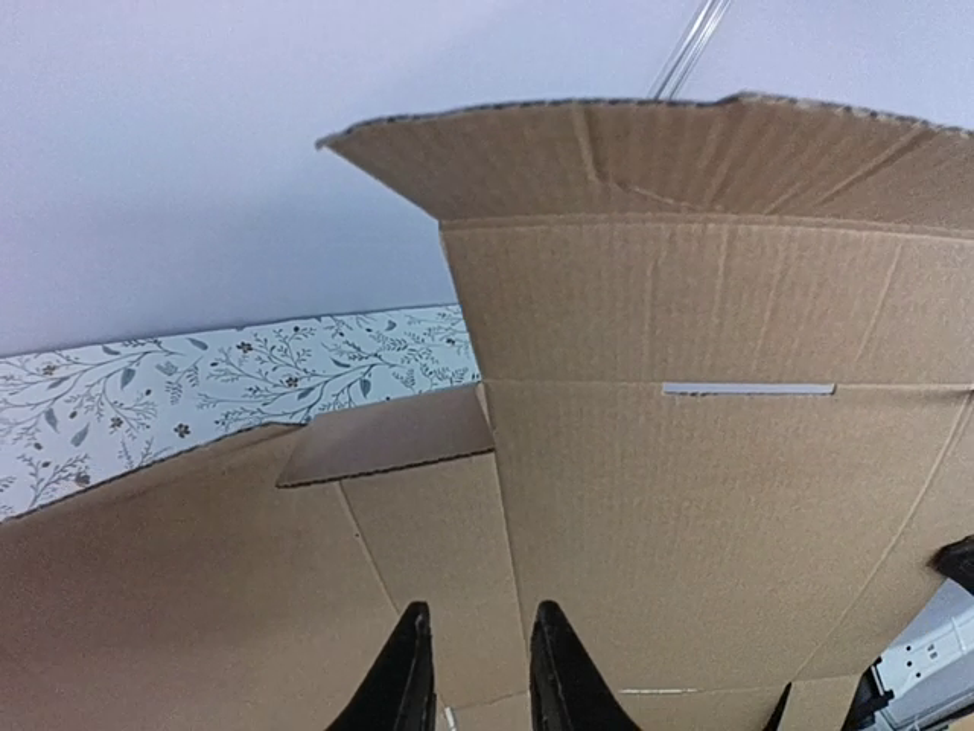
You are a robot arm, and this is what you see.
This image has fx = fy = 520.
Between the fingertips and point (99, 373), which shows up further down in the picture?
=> the fingertips
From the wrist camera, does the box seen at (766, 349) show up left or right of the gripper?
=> right
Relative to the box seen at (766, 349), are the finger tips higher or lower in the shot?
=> lower
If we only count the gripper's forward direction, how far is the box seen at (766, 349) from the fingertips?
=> 2.3 inches
